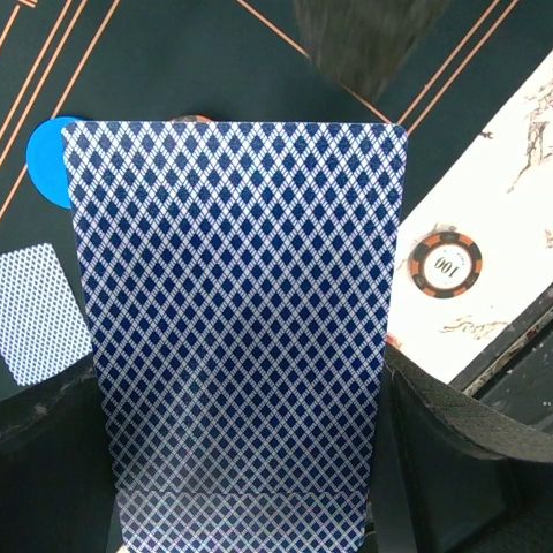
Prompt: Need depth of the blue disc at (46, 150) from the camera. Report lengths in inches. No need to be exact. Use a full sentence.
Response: From the lens, the blue disc at (46, 150) is about 11 inches away.

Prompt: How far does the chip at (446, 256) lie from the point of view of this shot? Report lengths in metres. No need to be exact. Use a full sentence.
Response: The chip at (446, 256) has a depth from the camera of 0.28 metres.

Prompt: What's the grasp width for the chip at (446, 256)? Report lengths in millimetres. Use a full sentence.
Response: A grasp on the chip at (446, 256) requires a jaw opening of about 39 millimetres.

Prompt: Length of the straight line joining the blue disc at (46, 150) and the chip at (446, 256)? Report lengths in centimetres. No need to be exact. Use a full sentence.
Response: Measured point to point, the blue disc at (46, 150) and the chip at (446, 256) are 23 centimetres apart.

